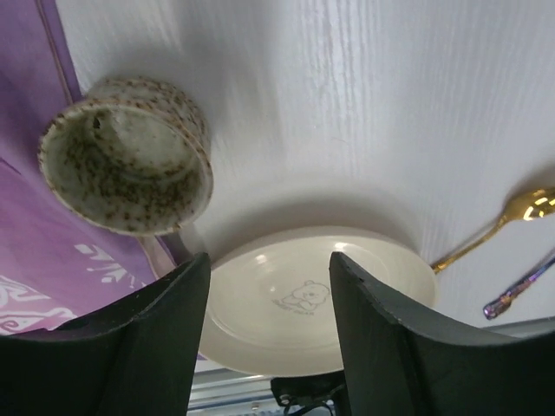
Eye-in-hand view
Q1. Given 35 cm, is the cup seen at (x=125, y=169) nearer the camera than that? True or false?
A1. True.

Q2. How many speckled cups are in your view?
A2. There is one speckled cup.

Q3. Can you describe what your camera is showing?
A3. My dark gripper fingers are over a pale surface with a cream dish, a speckled cup, some shiny utensils and a purple item along the left side.

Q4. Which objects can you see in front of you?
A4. I can see a speckled cup, a cream plate, a gold spoon, a purple-tinted utensil and a purple cloth or bag.

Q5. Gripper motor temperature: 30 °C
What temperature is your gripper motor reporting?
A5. 30 °C

